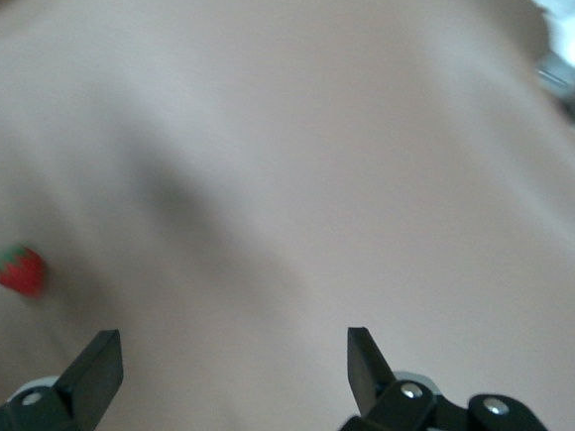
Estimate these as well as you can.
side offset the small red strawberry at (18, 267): Left: 16.3 cm
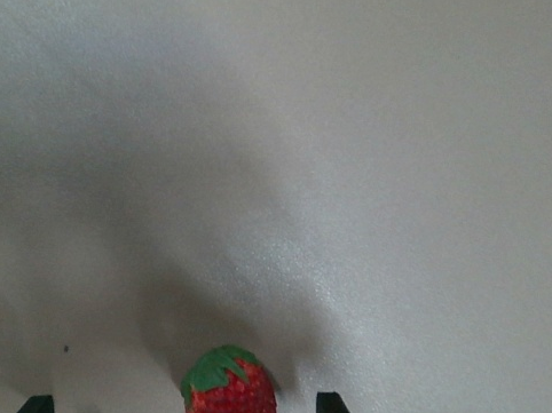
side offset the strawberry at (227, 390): Right: 1.4 cm
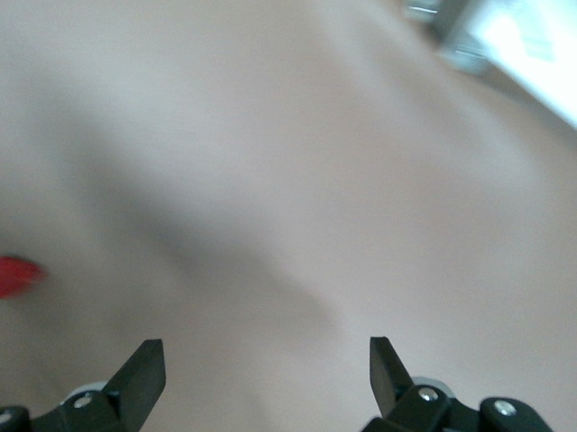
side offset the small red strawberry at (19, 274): Left: 17.5 cm
